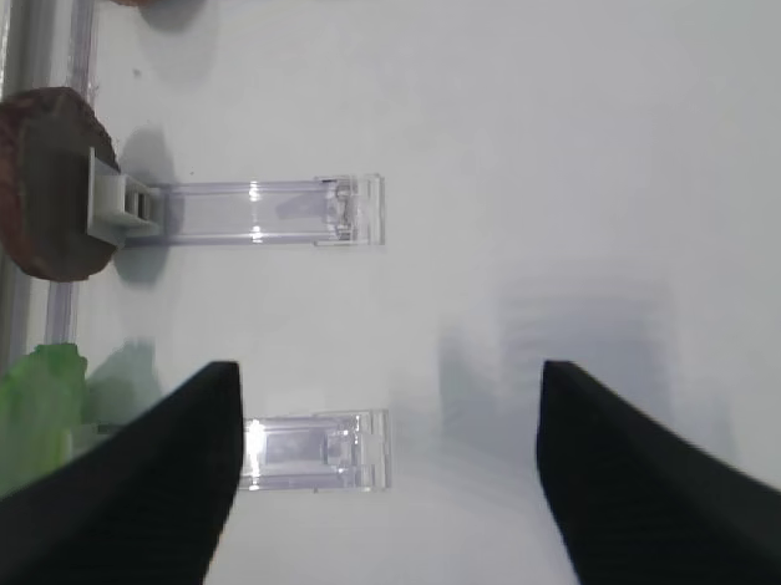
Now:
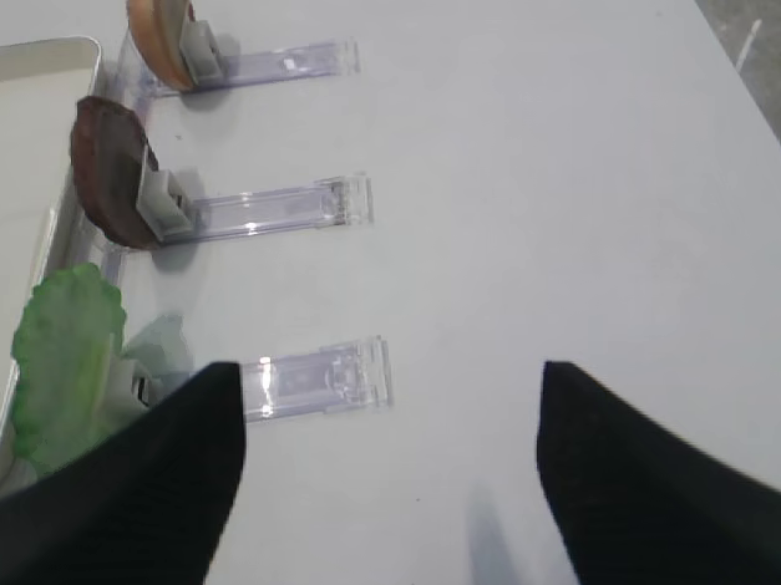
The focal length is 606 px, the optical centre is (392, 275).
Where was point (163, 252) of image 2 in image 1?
[126, 255]
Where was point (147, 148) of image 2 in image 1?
[94, 131]
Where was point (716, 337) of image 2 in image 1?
[753, 454]
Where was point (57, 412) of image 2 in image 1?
hidden
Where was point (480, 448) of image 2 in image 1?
[477, 551]
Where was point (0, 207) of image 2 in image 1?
out of view
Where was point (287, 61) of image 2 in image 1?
out of view
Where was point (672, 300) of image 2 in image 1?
[717, 401]
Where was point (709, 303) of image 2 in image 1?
[757, 410]
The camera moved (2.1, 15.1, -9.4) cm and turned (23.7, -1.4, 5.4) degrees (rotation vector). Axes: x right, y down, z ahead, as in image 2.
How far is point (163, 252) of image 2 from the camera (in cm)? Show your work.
In image 1: (126, 255)
Lens distortion: small
With the camera's turn undone = (126, 255) rotated by (-23.7, 1.4, -5.4) degrees = (134, 544)
Shift in y = 544 - 252 = 292 px
Pixels from centre = 544 - 275 = 269 px
Depth = (focal length × move down - pixels from centre × move ahead) / shift = (606 × 15.1 - 269 × (-9.4)) / 292 = (9150.6 - (-2528.6)) / 292 = 11679.2 / 292 = 40.0 cm
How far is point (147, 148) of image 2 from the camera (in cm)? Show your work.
In image 1: (94, 131)
Lens distortion: small
With the camera's turn undone = (94, 131) rotated by (-23.7, 1.4, -5.4) degrees = (113, 413)
Shift in y = 413 - 148 = 265 px
Pixels from centre = 413 - 275 = 138 px
Depth = (focal length × move down - pixels from centre × move ahead) / shift = (606 × 15.1 - 138 × (-9.4)) / 265 = (9150.6 - (-1297.2)) / 265 = 10447.8 / 265 = 39.4 cm
